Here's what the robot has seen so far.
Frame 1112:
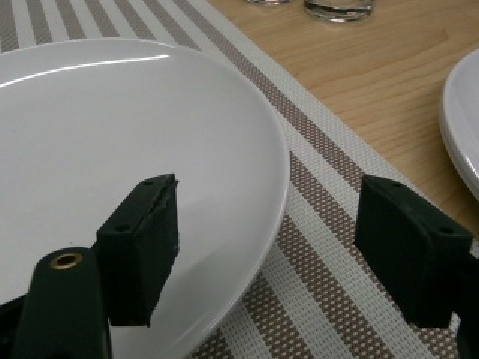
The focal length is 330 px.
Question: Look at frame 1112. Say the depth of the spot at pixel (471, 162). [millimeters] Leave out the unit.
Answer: 125

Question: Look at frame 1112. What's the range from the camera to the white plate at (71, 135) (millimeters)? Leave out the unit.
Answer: 164

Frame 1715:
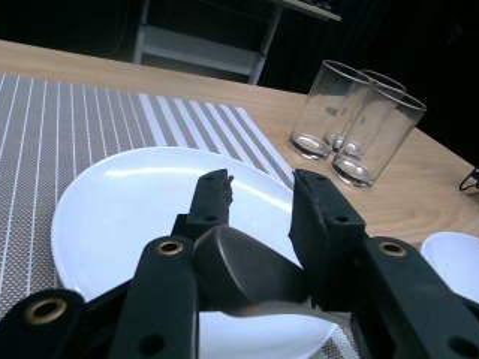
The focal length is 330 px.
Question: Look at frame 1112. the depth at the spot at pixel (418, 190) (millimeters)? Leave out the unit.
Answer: 147

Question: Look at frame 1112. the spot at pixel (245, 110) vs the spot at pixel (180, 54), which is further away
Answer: spot at pixel (180, 54)

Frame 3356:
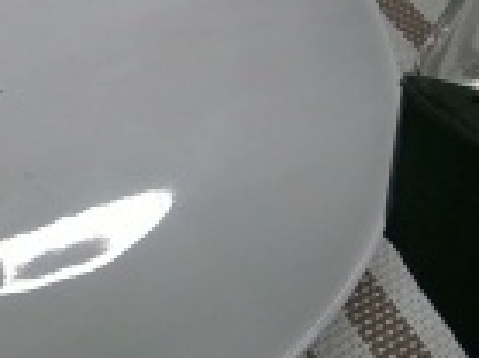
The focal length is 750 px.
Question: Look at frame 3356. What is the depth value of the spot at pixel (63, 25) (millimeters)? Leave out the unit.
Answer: 183

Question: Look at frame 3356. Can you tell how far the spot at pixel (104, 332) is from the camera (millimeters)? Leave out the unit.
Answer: 140

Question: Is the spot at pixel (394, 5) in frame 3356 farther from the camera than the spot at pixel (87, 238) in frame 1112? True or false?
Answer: true

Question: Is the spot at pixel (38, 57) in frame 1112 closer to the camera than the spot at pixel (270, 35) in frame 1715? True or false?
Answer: true

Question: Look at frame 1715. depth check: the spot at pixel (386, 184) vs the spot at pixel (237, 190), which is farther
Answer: spot at pixel (386, 184)

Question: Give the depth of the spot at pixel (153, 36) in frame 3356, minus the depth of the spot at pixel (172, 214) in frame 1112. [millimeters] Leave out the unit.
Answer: 99

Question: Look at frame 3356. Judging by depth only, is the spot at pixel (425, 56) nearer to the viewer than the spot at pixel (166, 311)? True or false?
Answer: false

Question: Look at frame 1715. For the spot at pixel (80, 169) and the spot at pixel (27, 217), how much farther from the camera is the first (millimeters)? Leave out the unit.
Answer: 52

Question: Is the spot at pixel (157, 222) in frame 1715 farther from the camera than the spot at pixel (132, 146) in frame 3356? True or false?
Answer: true

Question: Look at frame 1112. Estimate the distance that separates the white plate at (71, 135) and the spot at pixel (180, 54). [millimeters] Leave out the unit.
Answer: 77

